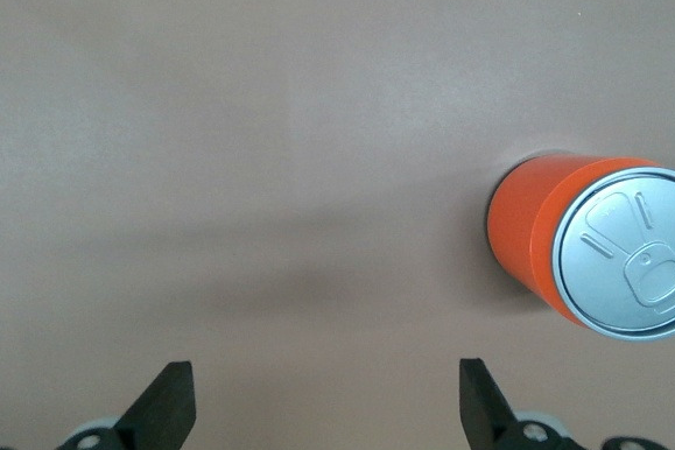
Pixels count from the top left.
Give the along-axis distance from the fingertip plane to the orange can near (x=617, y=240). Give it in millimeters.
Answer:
Roughly 251 mm.
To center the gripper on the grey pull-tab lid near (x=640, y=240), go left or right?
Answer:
Right.
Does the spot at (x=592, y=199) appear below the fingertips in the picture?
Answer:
No.
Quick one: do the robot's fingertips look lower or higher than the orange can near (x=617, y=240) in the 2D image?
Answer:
Lower.
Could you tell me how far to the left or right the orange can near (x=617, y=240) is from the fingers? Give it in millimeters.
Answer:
255 mm to the right.
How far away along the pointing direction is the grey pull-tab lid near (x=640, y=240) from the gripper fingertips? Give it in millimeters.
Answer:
Roughly 250 mm.
